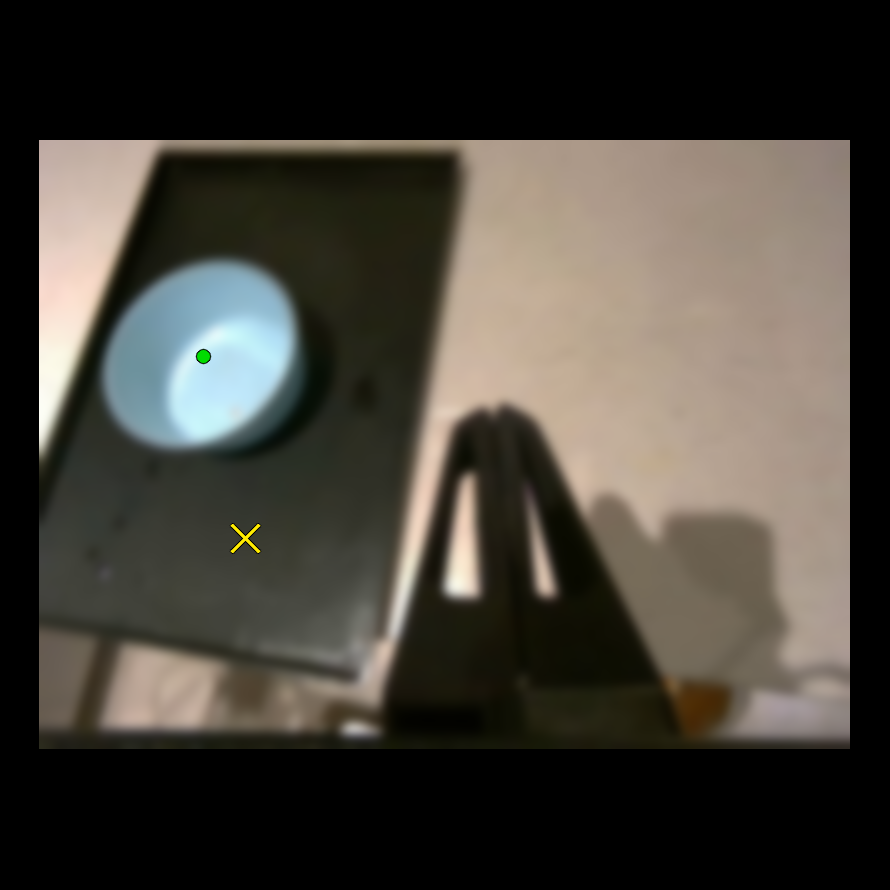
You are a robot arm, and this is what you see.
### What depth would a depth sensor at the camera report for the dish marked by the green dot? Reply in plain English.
The z-distance from the camera to the dish marked by the green dot is 378 mm.

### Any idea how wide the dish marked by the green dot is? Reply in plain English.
The true width of the dish marked by the green dot is 133 mm.

